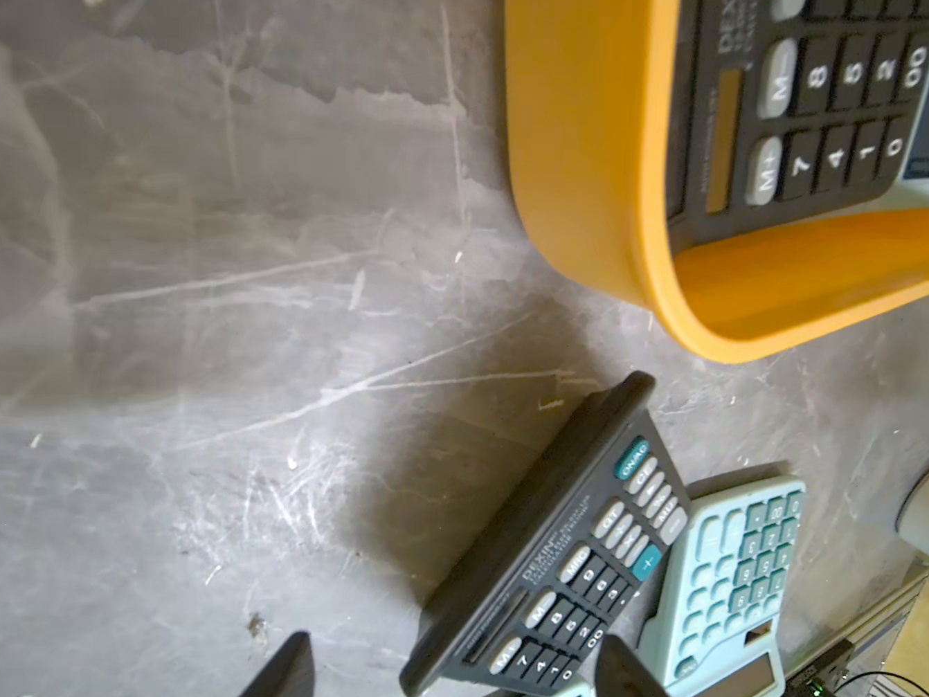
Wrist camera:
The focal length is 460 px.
If you push the loose black calculator at [556, 563] sideways from its right side, as seen from the camera, does it move away from the gripper or toward the gripper?
Answer:
toward the gripper
Do you disagree or agree: the gripper isn't to the right of the loose black calculator at [556, 563] in the wrist camera image.
Answer:
agree
